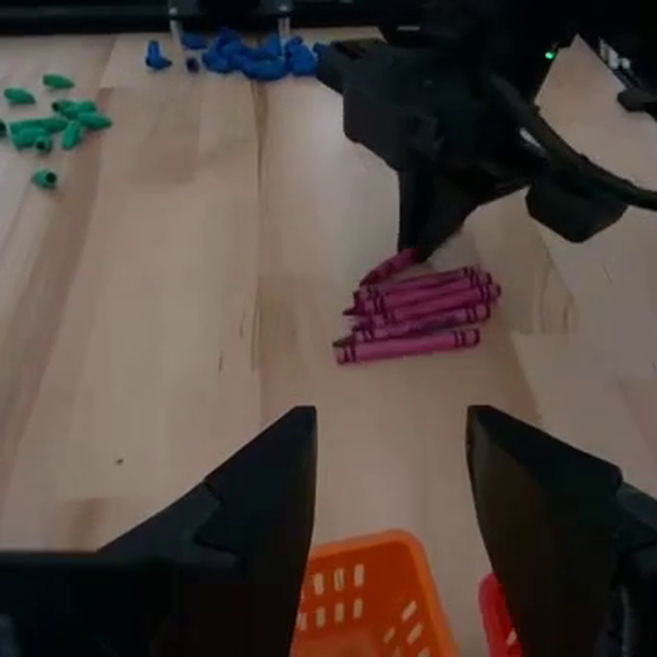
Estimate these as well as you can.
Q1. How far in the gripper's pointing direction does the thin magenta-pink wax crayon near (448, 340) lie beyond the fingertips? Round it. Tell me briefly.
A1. 8 inches from the fingertips.

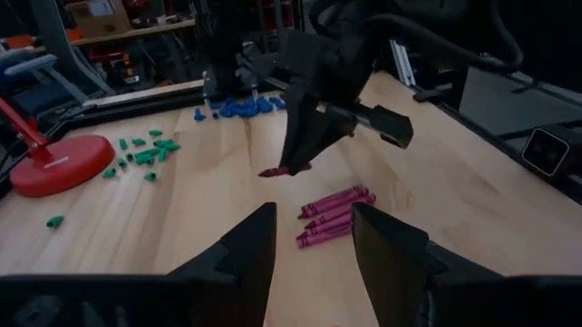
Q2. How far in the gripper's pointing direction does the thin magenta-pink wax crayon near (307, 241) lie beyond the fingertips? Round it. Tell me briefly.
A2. 6 inches from the fingertips.

